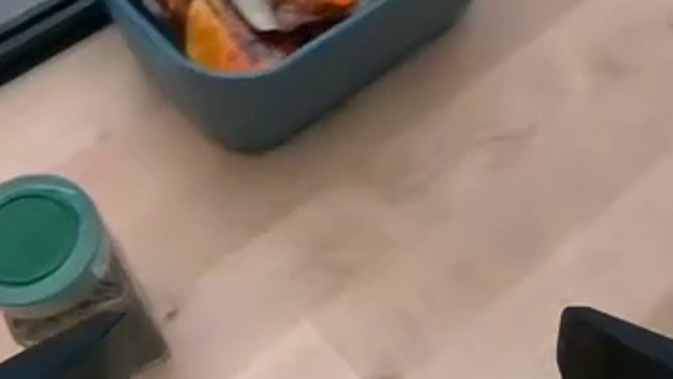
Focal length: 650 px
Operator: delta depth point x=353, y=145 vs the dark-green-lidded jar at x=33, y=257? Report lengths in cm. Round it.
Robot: Something like 15 cm.
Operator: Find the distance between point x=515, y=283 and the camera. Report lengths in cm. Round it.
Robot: Maybe 31 cm.
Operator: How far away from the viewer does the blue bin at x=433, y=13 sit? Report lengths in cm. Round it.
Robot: I'd say 34 cm.
